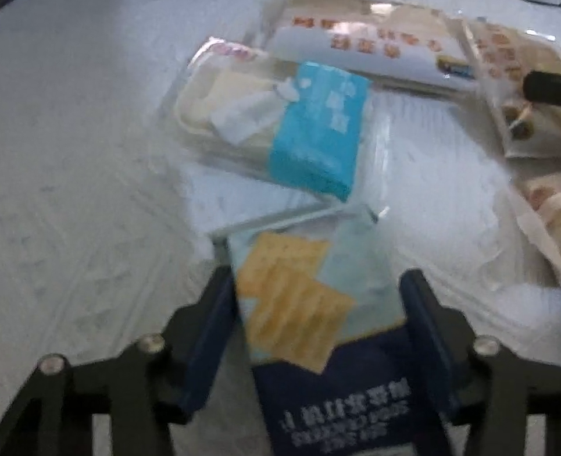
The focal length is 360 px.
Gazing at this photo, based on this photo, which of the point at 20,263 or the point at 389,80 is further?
the point at 389,80

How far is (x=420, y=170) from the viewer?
161 millimetres

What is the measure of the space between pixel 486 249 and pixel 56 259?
0.622 ft

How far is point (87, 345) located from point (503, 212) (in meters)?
0.193

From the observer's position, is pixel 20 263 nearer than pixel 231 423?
No

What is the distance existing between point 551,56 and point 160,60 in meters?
0.267

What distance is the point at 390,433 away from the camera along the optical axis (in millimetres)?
88

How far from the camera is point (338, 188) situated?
0.139m

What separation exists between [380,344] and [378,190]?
7.6cm

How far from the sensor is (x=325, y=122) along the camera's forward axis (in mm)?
141

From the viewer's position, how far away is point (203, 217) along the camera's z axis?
0.146 m

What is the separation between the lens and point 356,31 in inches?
6.72

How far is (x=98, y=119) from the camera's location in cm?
17.2

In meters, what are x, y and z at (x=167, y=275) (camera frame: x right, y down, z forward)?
(-0.044, 0.019, 0.133)

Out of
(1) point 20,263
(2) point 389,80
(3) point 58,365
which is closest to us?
(3) point 58,365

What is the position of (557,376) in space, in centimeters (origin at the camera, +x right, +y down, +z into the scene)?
(6.6, 3.9, 6.2)

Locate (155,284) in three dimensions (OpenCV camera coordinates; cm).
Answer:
(-4.8, 2.2, 13.2)

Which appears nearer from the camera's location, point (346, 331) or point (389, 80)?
point (346, 331)

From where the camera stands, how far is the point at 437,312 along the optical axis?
0.091m

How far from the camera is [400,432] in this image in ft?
0.288

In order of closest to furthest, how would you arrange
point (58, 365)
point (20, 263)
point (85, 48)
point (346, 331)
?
point (58, 365) < point (346, 331) < point (20, 263) < point (85, 48)

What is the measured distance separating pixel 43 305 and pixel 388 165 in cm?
16.7

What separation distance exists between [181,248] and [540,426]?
0.169 metres
